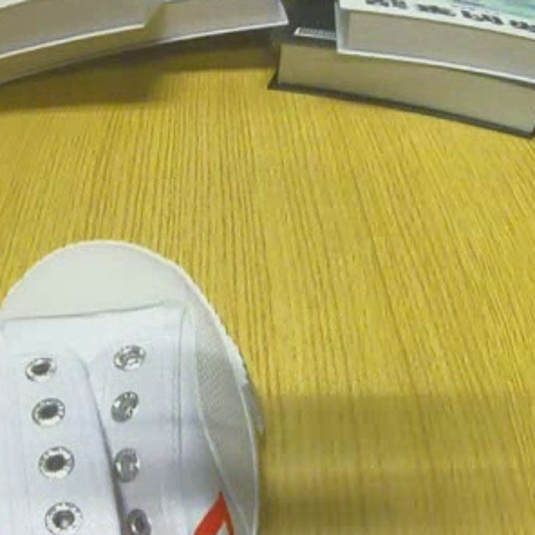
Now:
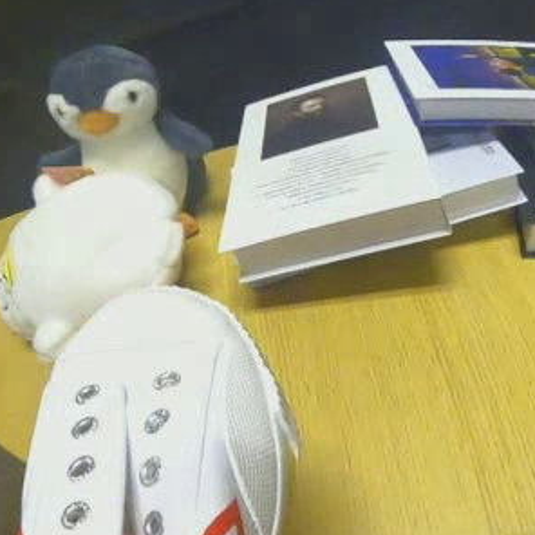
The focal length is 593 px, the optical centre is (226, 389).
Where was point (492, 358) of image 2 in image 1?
[156, 179]
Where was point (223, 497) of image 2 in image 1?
moved
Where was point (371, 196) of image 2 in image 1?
out of view
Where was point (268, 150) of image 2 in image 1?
out of view
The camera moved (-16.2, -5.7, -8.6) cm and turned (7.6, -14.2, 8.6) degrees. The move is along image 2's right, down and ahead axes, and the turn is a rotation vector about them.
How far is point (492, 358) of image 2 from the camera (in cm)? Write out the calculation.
Match in image 1: (156, 179)
Lens distortion: too large to triangulate
Depth by eye ≈ 38.0 cm
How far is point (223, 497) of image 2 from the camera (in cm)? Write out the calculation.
Match in image 1: it moved, so can't triangulate
Depth by eye ≈ 14.7 cm
